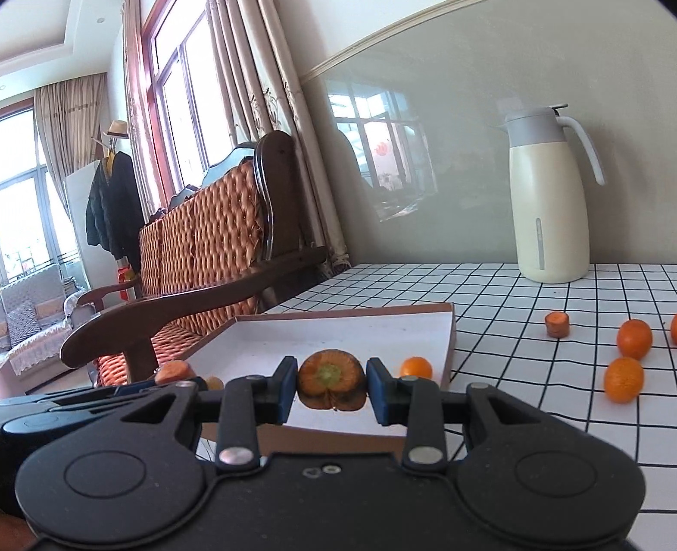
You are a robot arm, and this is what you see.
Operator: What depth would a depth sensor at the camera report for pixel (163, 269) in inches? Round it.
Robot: 56 inches
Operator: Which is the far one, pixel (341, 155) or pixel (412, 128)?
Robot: pixel (341, 155)
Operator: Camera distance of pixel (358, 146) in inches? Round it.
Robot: 30 inches
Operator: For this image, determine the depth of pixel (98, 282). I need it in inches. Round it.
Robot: 95 inches
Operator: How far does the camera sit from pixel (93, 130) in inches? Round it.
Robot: 103 inches
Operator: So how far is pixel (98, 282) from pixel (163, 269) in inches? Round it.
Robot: 67 inches
